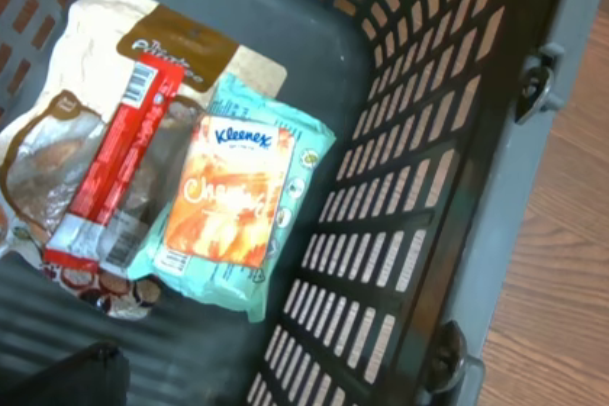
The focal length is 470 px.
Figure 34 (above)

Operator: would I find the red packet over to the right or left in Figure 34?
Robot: Left.
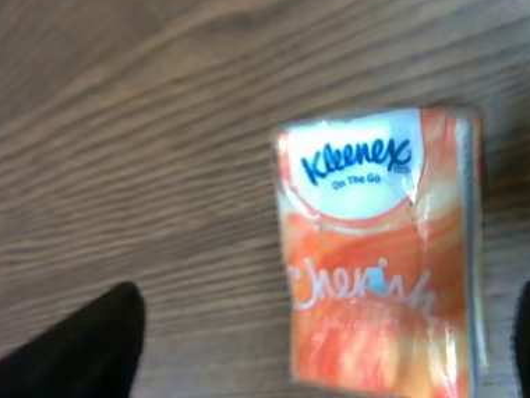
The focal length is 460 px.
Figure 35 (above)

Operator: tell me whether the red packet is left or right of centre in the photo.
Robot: Right.
